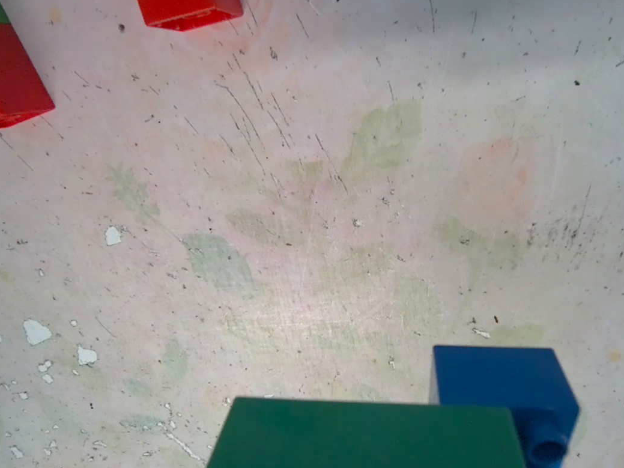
<question>What's the distance from my viewpoint to the green brick @ (368, 445) in cm?</question>
<answer>7.4 centimeters.</answer>
<question>What's the straight distance from the green brick @ (368, 445) over to the spot at (381, 12) in cm?</question>
<answer>17.9 centimeters.</answer>
<question>How long would a straight line from the spot at (101, 39) to the spot at (373, 36) be in cm?</question>
<answer>13.6 centimeters.</answer>
<question>Does the spot at (327, 84) sit beyond the 10 centimeters mark from the camera?</question>
<answer>Yes.</answer>
